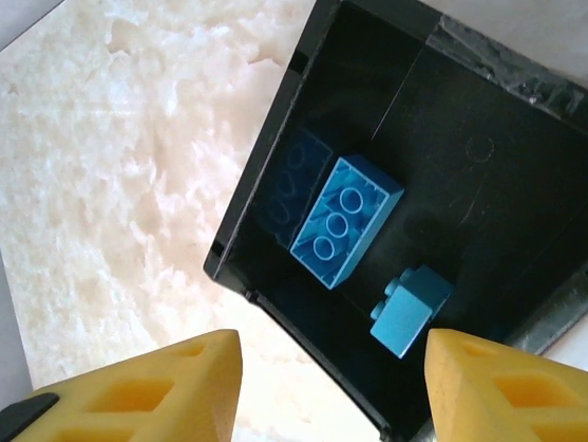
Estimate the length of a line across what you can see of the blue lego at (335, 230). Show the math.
Physical size ≈ 6.4 cm
Edge pixels: (310, 270), (375, 168)
Size in pixels = √((375 - 310)² + (270 - 168)²) = 121 px
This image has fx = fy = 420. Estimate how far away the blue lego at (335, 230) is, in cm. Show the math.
Distance = focal length × physical size / size in pixels = 420 × 6.4 / 121 = 22.2 cm
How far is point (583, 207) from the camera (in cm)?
17.1
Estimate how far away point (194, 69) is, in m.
0.288
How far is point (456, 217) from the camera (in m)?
0.201
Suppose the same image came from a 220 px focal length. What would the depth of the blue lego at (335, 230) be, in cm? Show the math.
Distance = focal length × physical size / size in pixels = 220 × 6.4 / 121 = 11.6 cm
